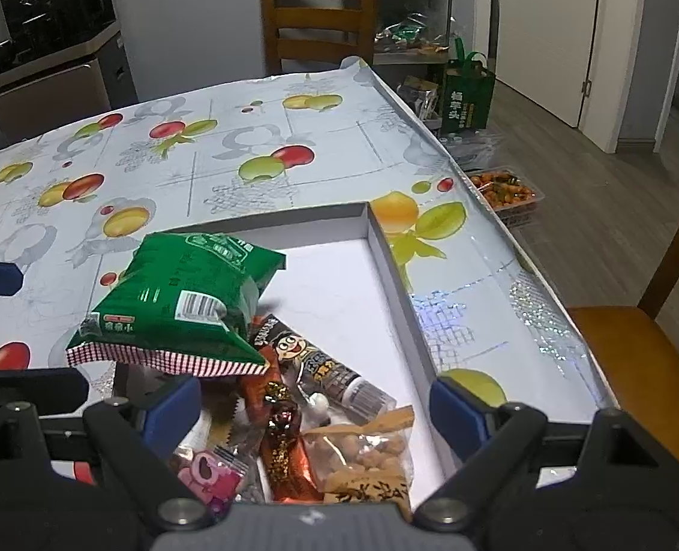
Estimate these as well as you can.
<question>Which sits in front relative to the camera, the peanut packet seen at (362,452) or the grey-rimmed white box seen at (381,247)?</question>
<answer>The peanut packet.</answer>
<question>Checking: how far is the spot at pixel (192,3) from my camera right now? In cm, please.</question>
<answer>About 129.1 centimeters.</answer>
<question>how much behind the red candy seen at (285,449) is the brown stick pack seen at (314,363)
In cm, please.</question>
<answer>About 5.2 centimeters.</answer>
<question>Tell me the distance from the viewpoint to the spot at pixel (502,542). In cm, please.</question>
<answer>About 4.7 centimeters.</answer>
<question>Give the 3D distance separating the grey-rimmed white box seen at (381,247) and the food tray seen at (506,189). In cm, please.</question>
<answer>About 144.5 centimeters.</answer>
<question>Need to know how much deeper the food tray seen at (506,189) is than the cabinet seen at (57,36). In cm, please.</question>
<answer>About 58.2 centimeters.</answer>
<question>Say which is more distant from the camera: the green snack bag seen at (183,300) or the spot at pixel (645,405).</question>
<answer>The spot at pixel (645,405).</answer>
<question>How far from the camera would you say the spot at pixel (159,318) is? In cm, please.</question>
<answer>About 21.8 centimeters.</answer>
